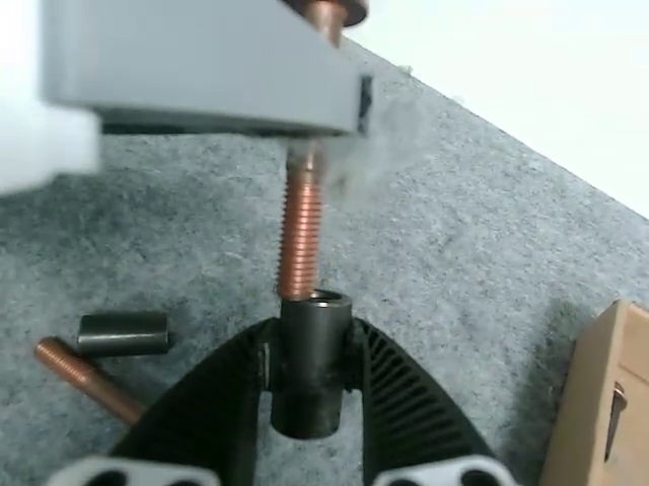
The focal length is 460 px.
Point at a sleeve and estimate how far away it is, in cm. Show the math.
Position in the image: (125, 332)
Endpoints: (122, 312), (124, 355)
Apparent span = √((124 - 122)² + (355 - 312)²) = 43 px
Real span ≈ 1.8 cm
Depth = focal length × real span / apparent span = 460 × 1.8 / 43 = 19.3 cm
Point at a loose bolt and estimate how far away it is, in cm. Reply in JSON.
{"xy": [85, 376], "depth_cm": 17.9}
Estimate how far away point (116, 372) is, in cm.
19.0
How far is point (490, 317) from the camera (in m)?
0.269
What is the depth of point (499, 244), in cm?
32.0
